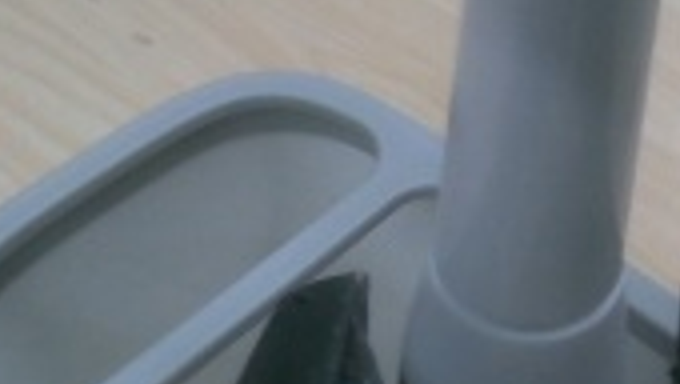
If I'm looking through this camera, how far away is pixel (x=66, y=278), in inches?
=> 5.3 in.
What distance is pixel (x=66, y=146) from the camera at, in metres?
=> 0.296 m.
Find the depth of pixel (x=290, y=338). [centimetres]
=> 8.5 cm.
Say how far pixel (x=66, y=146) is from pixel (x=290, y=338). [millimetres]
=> 229 mm.
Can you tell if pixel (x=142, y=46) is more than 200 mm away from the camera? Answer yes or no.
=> Yes.
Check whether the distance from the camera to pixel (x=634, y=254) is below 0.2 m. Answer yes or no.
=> No.
